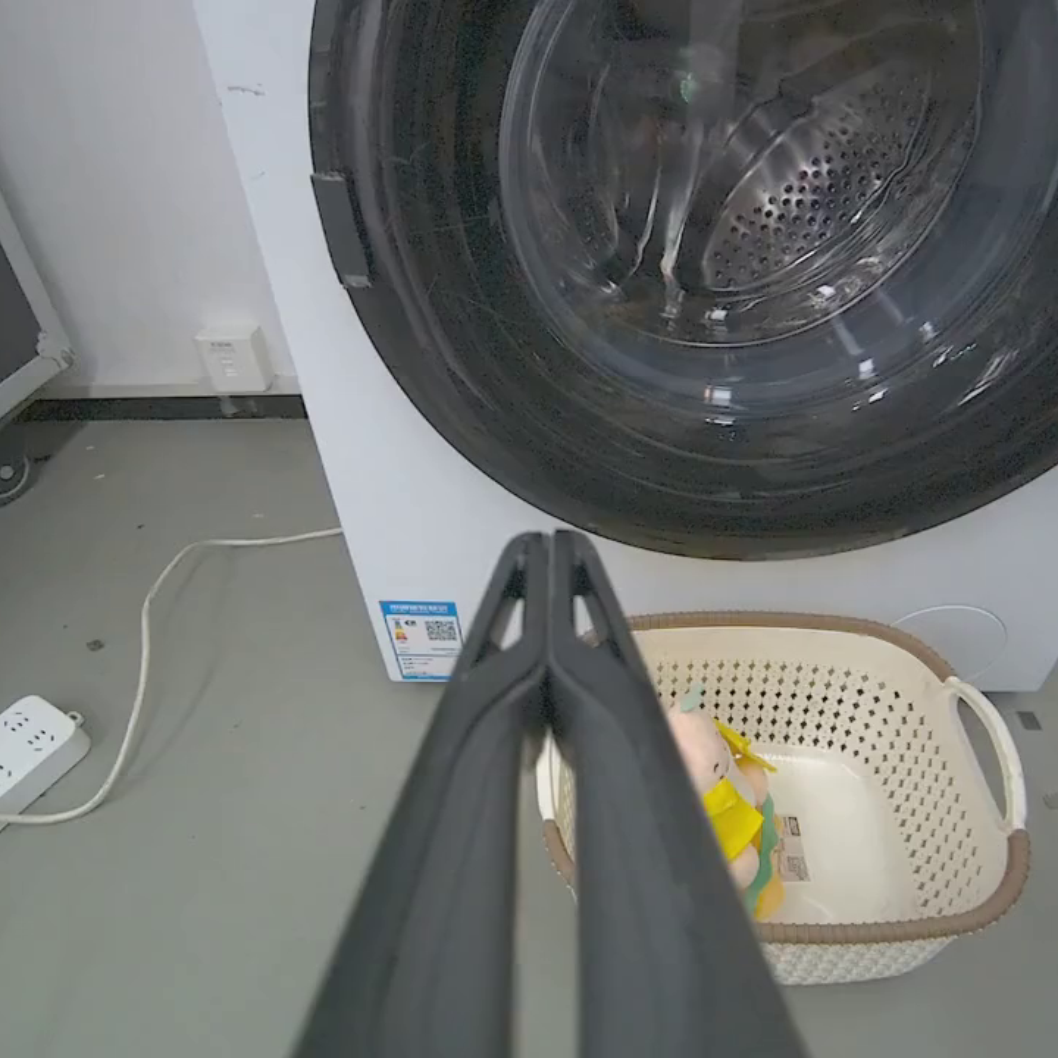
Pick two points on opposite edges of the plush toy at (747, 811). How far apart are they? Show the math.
True size ≈ 17.4 cm
Edges: (694, 685), (783, 895)
Size in the image = √((783 - 694)² + (895 - 685)²) = 228 px
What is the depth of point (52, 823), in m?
0.641
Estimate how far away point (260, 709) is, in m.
0.725
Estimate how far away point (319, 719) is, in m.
0.709
